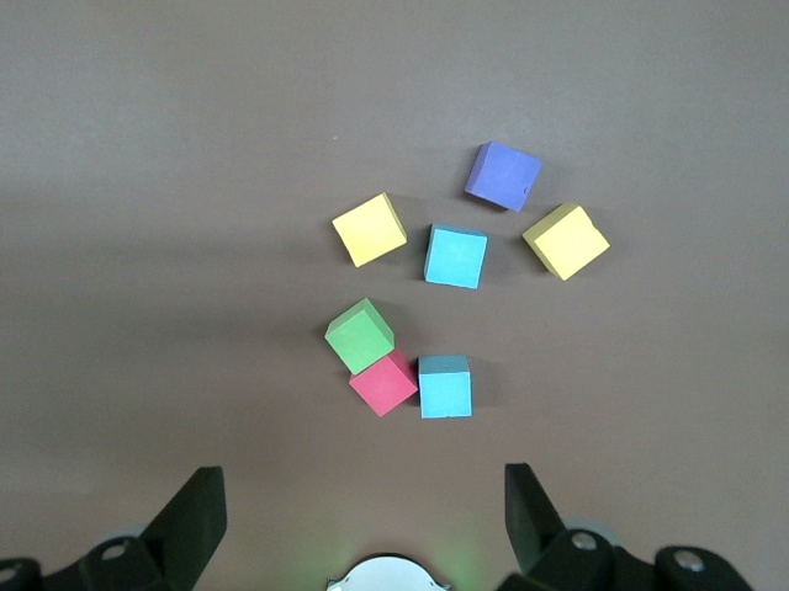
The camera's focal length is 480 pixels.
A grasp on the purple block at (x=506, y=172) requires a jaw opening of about 6.5 cm.
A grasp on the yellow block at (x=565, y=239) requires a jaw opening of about 6.7 cm.
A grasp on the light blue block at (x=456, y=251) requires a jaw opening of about 6.2 cm.
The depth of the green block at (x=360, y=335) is 55.0 cm.
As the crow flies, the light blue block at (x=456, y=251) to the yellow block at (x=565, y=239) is 11.9 cm.
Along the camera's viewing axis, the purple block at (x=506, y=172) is 50.8 cm out.
